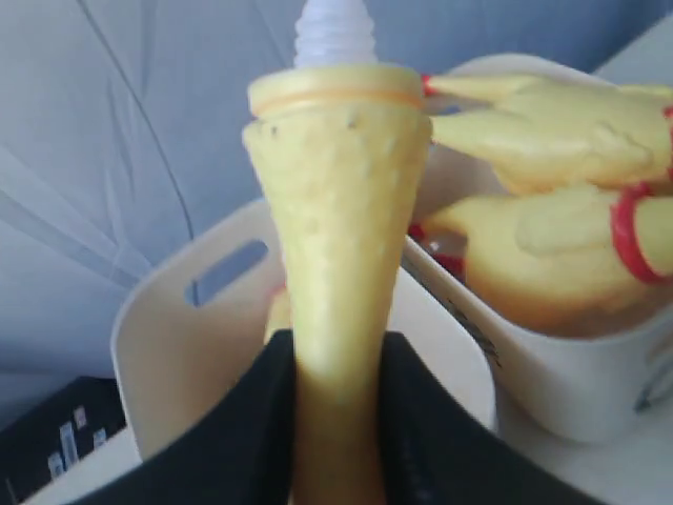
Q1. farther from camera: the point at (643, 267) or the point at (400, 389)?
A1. The point at (643, 267).

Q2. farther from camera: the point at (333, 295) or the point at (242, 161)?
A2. The point at (242, 161).

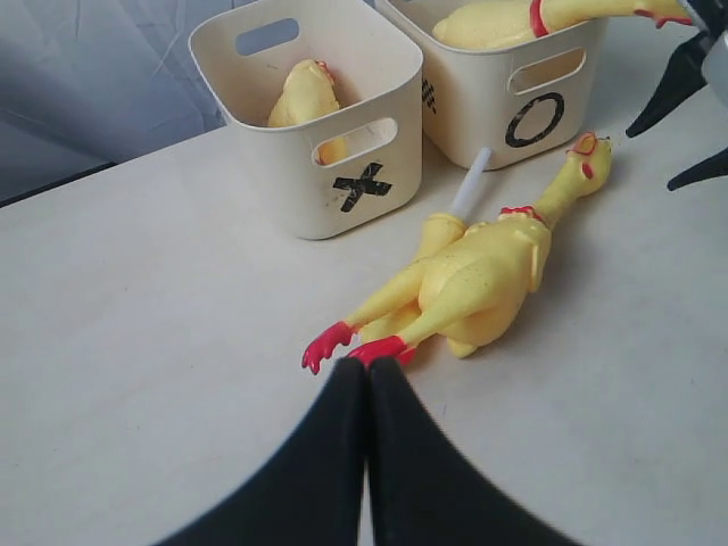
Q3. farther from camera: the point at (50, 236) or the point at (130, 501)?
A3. The point at (50, 236).

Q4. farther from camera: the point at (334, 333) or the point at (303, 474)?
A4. The point at (334, 333).

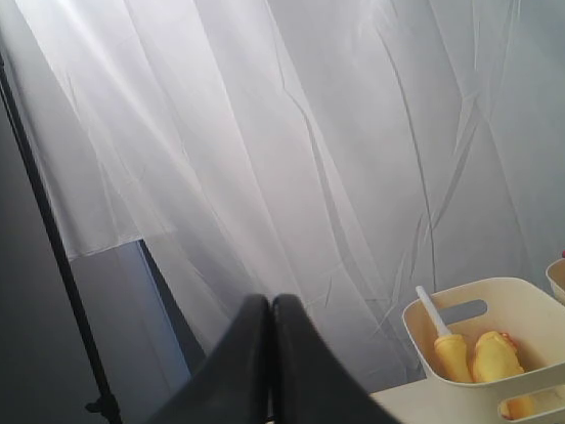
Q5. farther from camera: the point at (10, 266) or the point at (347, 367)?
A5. The point at (10, 266).

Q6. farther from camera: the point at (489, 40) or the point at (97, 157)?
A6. The point at (97, 157).

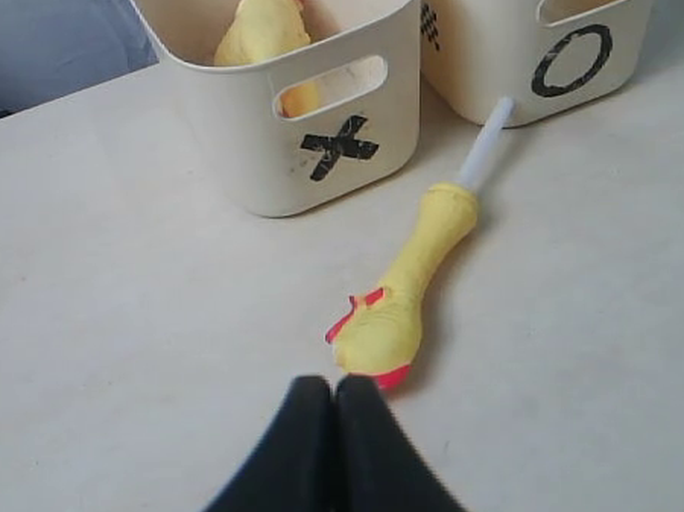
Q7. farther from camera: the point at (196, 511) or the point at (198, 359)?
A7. The point at (198, 359).

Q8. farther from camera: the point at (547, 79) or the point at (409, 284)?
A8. The point at (547, 79).

